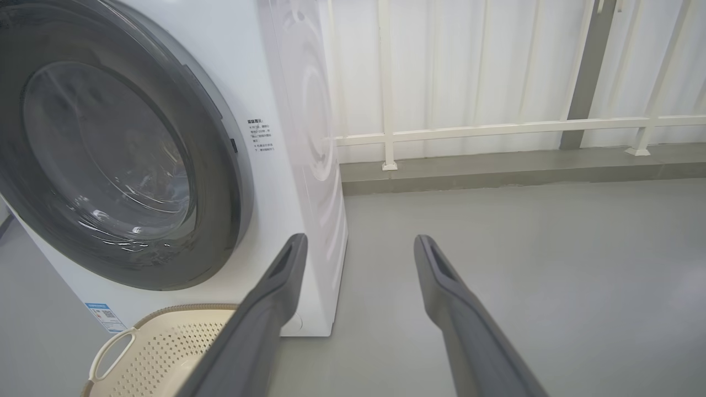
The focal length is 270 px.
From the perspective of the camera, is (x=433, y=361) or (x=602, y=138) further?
(x=602, y=138)

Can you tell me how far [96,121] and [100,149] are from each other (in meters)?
0.06

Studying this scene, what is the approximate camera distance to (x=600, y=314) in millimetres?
619

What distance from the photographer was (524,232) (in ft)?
3.11

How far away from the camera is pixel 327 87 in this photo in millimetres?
764

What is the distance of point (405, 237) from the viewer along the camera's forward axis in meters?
1.01

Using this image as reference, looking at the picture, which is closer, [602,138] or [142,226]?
[142,226]

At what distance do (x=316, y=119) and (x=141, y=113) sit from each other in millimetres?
317

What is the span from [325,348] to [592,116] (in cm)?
154.4

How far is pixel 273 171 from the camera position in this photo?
42.8 centimetres

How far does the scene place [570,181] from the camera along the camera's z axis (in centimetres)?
123.2

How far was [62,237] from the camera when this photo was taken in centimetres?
50.3

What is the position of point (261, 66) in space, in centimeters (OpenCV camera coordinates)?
(-11.8, -20.0, 35.4)

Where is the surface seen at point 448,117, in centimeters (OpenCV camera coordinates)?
(48.0, -50.3, 133.3)

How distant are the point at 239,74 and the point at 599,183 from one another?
155.1 cm

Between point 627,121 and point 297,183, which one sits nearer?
point 297,183

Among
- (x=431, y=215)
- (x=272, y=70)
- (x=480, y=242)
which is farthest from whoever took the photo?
(x=431, y=215)

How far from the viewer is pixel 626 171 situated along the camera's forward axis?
116.3cm

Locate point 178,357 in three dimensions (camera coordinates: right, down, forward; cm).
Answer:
(-41.0, 33.1, 63.2)

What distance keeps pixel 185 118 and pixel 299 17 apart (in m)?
0.33

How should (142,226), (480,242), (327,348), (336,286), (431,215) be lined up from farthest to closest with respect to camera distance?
1. (431,215)
2. (480,242)
3. (336,286)
4. (327,348)
5. (142,226)

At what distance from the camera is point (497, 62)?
46.63 inches

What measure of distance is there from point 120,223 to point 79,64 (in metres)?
0.30
